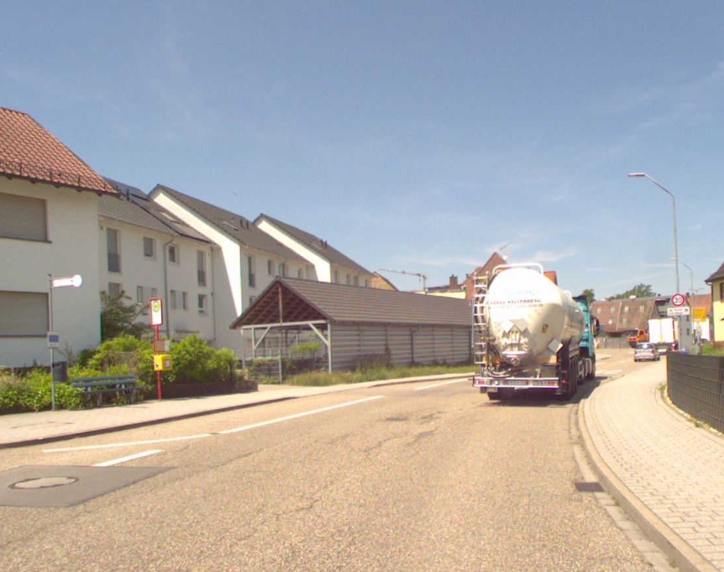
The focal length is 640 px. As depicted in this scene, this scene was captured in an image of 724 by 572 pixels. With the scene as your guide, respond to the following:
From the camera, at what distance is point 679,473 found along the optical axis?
6.68m

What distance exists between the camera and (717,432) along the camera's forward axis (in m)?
9.54

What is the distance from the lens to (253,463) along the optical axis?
8709 millimetres

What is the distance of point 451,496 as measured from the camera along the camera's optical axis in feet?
21.4

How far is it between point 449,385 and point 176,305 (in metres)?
19.0

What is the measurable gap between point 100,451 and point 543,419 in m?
8.70

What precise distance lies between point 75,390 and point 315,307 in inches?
537

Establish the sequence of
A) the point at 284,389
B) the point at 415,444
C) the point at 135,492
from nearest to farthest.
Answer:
the point at 135,492, the point at 415,444, the point at 284,389

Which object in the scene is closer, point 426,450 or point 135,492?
point 135,492

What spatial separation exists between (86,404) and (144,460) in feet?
27.4

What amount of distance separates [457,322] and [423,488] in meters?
33.5

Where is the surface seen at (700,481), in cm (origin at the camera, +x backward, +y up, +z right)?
(-621, -199, 352)

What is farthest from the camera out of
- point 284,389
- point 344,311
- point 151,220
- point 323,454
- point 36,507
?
point 151,220

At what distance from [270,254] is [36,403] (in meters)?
30.3

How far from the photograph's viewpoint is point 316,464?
863 cm

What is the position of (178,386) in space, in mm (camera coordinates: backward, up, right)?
(-19709, -3079, -5537)

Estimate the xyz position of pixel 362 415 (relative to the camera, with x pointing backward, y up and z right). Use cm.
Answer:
(-1510, -309, 4)

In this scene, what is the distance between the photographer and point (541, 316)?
16.5 meters

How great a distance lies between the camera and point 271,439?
1142 centimetres

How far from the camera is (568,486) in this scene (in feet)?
22.5

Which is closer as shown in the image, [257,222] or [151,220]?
[151,220]

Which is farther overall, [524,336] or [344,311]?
[344,311]

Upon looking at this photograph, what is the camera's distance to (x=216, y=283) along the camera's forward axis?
1662 inches
